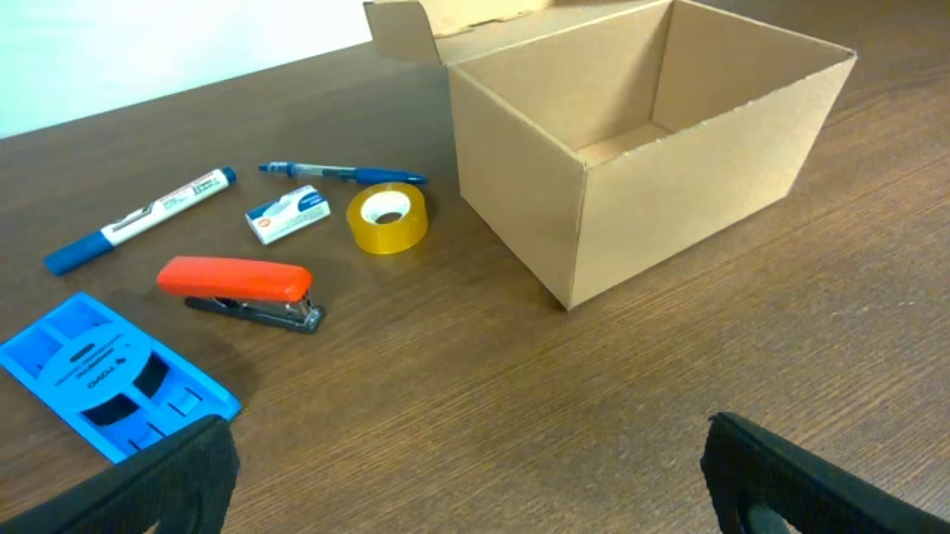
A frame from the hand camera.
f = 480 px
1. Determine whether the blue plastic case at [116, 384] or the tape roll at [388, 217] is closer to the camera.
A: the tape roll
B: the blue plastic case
B: the blue plastic case
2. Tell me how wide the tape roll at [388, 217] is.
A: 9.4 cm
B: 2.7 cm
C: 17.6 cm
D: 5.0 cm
D: 5.0 cm
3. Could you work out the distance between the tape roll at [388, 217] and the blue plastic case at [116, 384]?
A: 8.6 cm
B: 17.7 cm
B: 17.7 cm
